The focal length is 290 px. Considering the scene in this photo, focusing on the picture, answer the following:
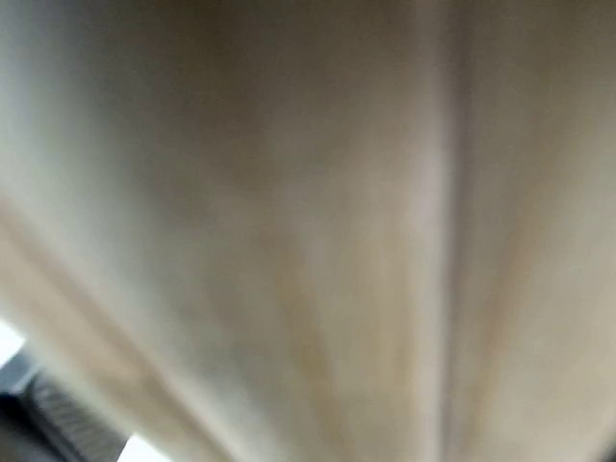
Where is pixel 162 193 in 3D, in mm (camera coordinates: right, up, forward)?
(-49, 16, 92)

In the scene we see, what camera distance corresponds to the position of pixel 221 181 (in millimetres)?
88

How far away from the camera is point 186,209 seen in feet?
0.302

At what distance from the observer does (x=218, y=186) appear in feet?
0.288

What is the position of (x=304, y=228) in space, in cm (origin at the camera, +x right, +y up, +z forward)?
(-0.4, 0.5, 9.2)

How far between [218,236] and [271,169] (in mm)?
27

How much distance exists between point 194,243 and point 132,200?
0.97 inches

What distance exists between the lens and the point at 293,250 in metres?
0.095

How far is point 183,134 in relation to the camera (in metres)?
0.096

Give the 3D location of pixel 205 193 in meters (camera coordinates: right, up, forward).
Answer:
(-0.034, 0.016, 0.089)

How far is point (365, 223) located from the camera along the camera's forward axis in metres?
0.093

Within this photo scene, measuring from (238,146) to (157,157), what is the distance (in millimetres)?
26

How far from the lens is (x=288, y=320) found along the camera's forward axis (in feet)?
0.360

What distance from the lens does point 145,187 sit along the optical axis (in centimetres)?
9.3

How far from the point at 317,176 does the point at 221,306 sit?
0.194 ft

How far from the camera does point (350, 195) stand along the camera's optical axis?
91mm

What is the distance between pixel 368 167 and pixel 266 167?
0.105ft

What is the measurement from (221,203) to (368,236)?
0.047 metres
